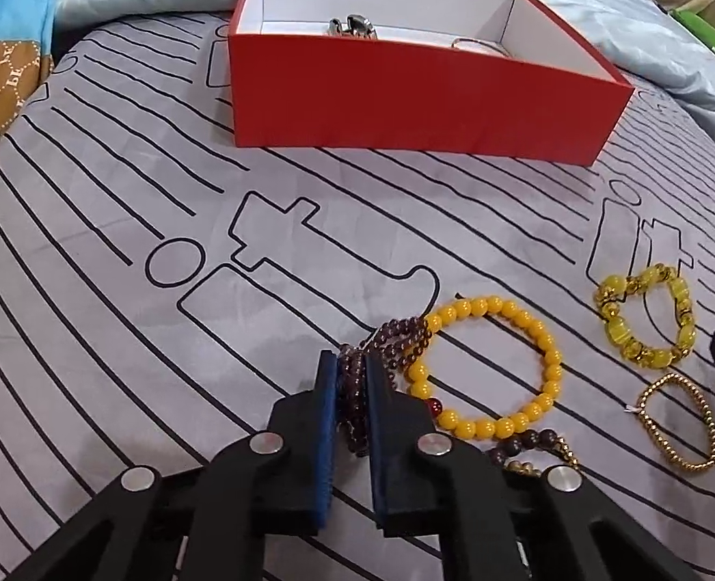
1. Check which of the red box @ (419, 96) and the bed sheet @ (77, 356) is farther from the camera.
the red box
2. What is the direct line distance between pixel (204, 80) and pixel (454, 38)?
8.8 inches
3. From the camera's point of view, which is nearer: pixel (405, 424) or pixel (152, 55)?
pixel (405, 424)
